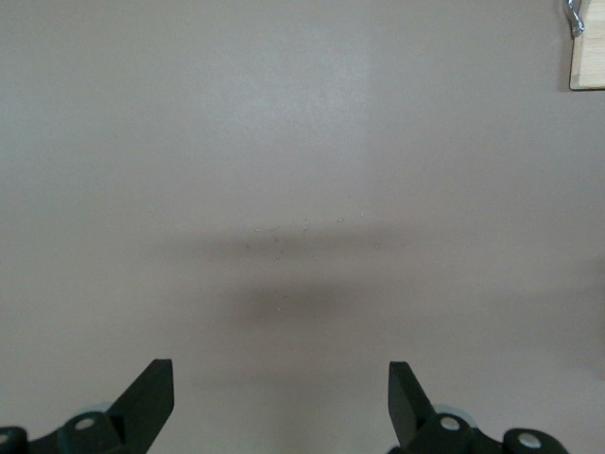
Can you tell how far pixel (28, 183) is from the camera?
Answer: From the lens, pixel (28, 183) is about 46.4 cm away.
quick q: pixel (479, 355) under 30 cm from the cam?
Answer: No
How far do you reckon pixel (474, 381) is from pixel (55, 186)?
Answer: Pixel (474, 381) and pixel (55, 186) sit about 63.6 cm from each other.
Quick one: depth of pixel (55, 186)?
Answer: The camera sees pixel (55, 186) at a depth of 46.6 cm.
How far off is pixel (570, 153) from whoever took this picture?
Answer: As far as I can tell, pixel (570, 153) is 46.4 cm from the camera.
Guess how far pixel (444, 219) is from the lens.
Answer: The camera sees pixel (444, 219) at a depth of 48.1 cm.
